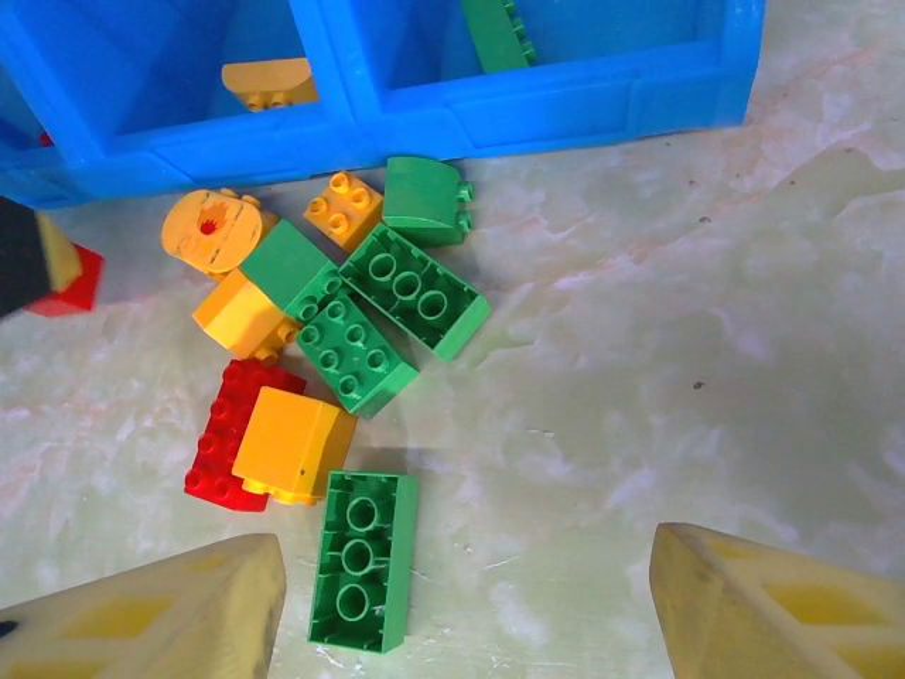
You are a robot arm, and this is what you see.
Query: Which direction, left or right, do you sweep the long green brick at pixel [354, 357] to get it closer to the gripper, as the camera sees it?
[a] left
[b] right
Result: [b] right
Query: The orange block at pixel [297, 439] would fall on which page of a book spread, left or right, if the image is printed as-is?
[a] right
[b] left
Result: [b] left
